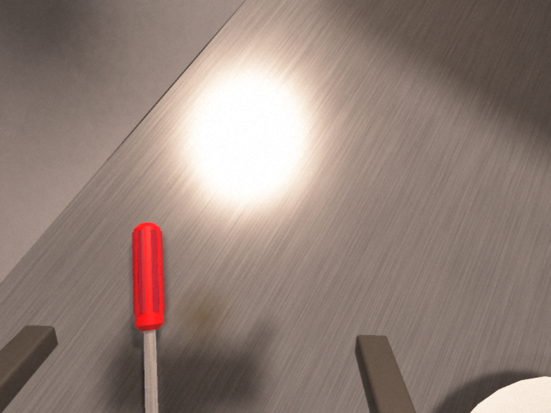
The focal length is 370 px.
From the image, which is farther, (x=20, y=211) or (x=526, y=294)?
(x=20, y=211)

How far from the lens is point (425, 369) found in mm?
244

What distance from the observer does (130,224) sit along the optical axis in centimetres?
23.5

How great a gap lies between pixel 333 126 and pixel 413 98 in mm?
78

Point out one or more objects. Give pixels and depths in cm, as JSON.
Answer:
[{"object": "screwdriver", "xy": [148, 300], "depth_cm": 21.0}]

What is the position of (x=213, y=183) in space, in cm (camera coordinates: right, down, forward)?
(-4.2, -1.6, 25.3)

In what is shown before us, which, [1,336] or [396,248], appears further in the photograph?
[396,248]

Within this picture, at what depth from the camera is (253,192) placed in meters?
0.256

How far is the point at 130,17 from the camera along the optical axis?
100.6cm

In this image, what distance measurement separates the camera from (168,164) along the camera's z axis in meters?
0.251

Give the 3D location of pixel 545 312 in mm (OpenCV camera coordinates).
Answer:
(198, 78, 271)

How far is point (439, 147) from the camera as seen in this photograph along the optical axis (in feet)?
0.966

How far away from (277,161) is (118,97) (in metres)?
0.819

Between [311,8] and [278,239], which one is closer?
[278,239]

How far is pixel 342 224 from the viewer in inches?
10.29

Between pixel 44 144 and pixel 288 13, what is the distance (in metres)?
0.793

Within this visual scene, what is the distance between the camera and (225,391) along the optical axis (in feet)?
0.718

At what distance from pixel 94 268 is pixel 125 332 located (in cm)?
4.3
